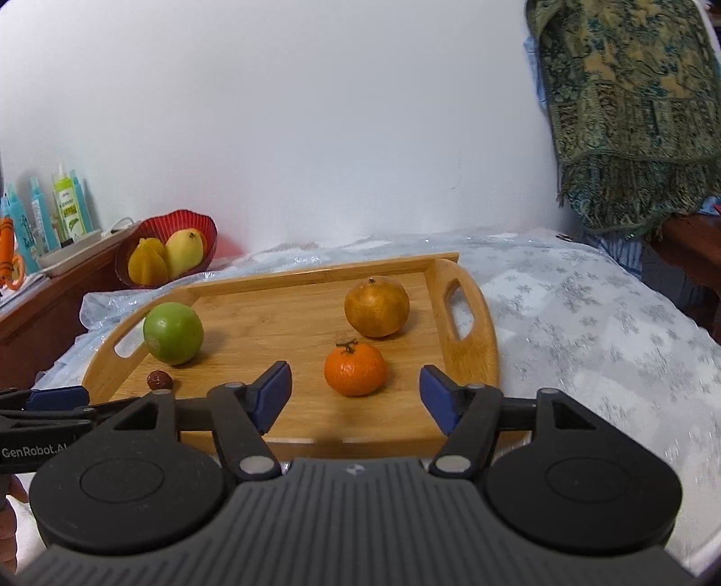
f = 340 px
With respect to the camera, is the red basket at pixel 158,226 moved farther or closer when it's brought to the small orange fruit at pixel 356,369?
closer
quick one: does the patterned fringed cloth at pixel 614,149 move right or left to get to the wooden tray at pixel 261,320?
left
If a person carried the red basket at pixel 158,226 to the wooden tray at pixel 261,320, would they be moving it farther from the camera or closer to the camera?
closer
Toward which side of the frame must the small orange fruit at pixel 356,369 be moved to get to the patterned fringed cloth at pixel 614,149? Say left or right.
right
The small orange fruit at pixel 356,369 is where the red basket at pixel 158,226 has to end up. Which way does it move, left or right?
right
Does the small orange fruit at pixel 356,369 have a width above 9.5 centimeters?
No.
To get the patterned fringed cloth at pixel 614,149 over to the small orange fruit at pixel 356,369, would it have to move closer to the camera or farther from the camera?
closer
To get to the wooden tray at pixel 261,320, what vertical direction in the photo does the patterned fringed cloth at pixel 614,149 need to move in?
down
